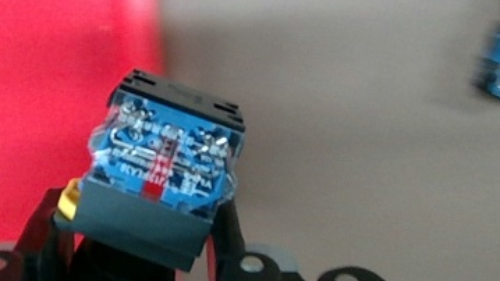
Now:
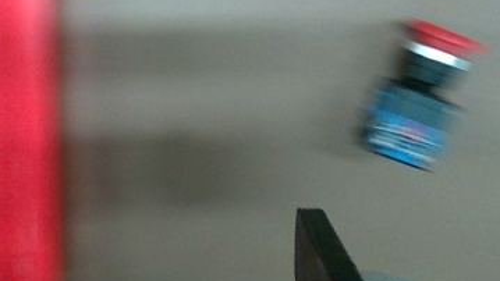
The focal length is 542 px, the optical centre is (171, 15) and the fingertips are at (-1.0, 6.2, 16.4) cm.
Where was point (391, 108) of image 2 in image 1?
out of view
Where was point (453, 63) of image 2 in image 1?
out of view
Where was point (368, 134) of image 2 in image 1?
[491, 81]
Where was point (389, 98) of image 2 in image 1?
out of view
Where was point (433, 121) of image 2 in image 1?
out of view
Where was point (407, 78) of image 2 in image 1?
out of view
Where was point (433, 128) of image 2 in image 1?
out of view
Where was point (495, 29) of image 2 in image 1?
out of view
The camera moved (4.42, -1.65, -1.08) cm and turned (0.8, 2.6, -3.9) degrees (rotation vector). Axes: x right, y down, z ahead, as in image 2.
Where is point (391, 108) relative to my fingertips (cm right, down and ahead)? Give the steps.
Same point in image 1: out of view, so can't triangulate
Depth ≈ 29.1 cm
Right of the camera = (x - centre x) · depth / focal length = (391 - 171) · 29.1 / 542 = 11.8 cm
Down from the camera = (y - centre y) · depth / focal length = (108 - 15) · 29.1 / 542 = 5.0 cm
Offset = (right, down, depth) - fingertips = (11.8, 5.0, 29.1) - (-1.0, 6.2, 16.4) = (12.8, -1.2, 12.7) cm
Would closing now pinch that exact spot? no
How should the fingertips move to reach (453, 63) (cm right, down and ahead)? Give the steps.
Same point in image 1: out of view, so can't triangulate
Depth ≈ 29.1 cm
Right of the camera ≈ 15.3 cm
Down from the camera ≈ 2.6 cm
Offset = (right, down, depth) - fingertips = (15.3, 2.6, 29.1) - (-1.0, 6.2, 16.4) = (16.3, -3.6, 12.7) cm
Would closing now pinch that exact spot? no
